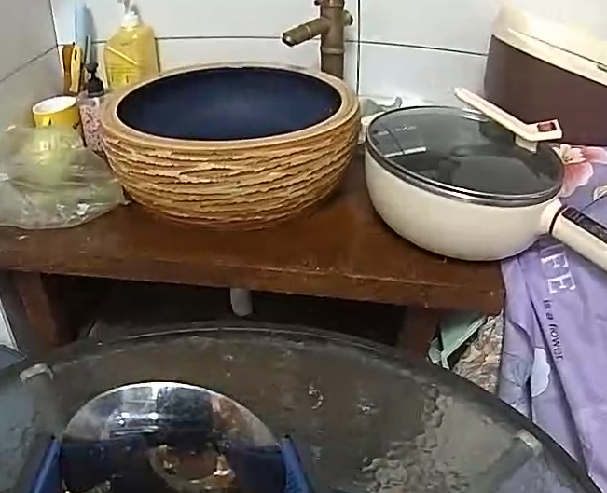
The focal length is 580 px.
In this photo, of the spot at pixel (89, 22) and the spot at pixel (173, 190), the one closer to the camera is the spot at pixel (173, 190).
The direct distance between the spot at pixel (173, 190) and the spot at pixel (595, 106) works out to sixty-five centimetres.
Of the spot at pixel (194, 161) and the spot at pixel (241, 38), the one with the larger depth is the spot at pixel (241, 38).
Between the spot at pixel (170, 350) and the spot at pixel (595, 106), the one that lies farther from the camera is the spot at pixel (595, 106).
